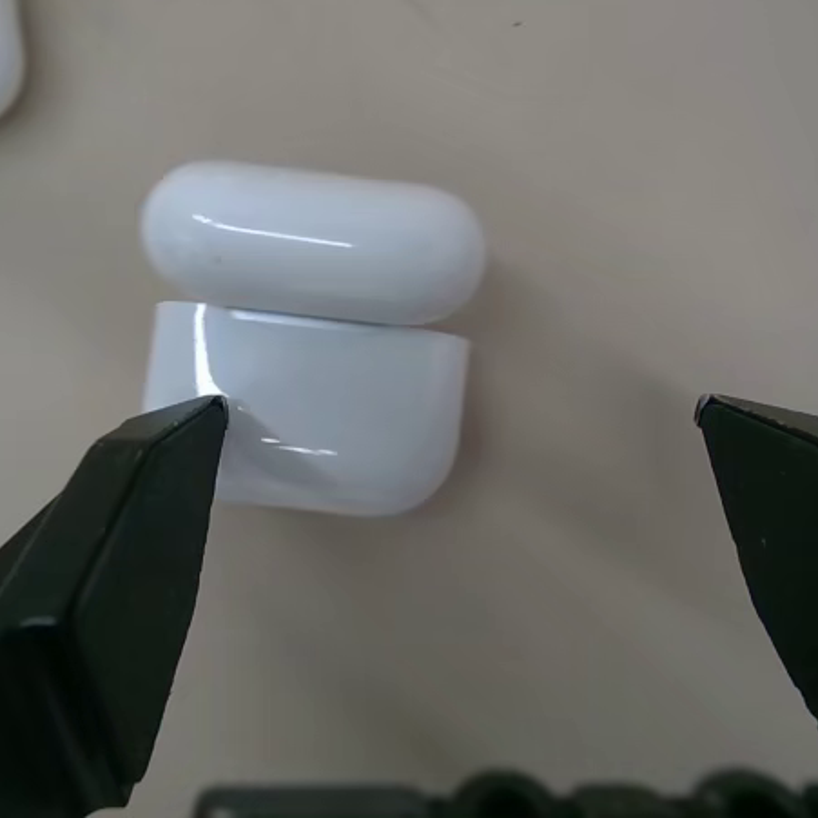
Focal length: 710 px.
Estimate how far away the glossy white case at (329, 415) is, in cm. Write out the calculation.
True size ≈ 4.8 cm
Edge pixels: (145, 394), (458, 431)
Apparent size = sqrt((458 - 145)^2 + (431 - 394)^2) = 315 px
Depth = focal length * true size / apparent size = 710 * 4.8 / 315 = 10.8 cm
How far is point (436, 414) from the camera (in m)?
0.11
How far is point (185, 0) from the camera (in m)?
0.14
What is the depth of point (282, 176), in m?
0.10
